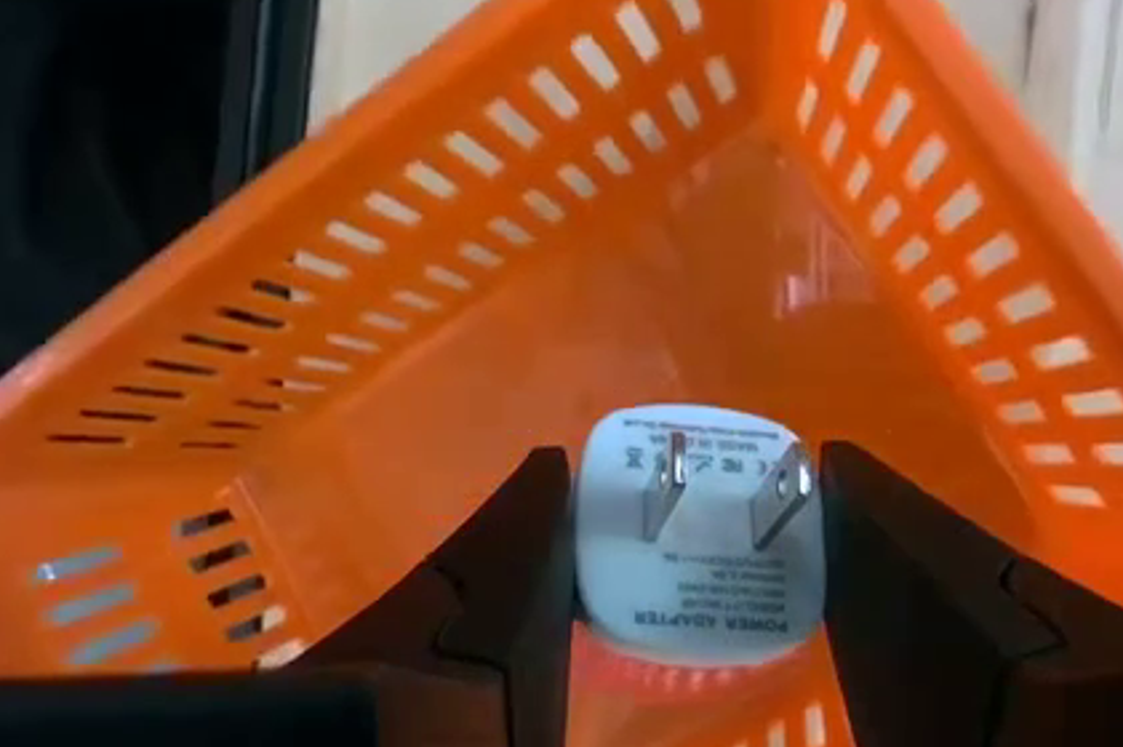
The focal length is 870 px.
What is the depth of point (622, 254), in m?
0.16
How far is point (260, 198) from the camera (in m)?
0.11
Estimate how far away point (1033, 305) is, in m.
0.11
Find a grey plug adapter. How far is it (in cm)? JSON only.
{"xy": [697, 478], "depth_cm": 10.2}
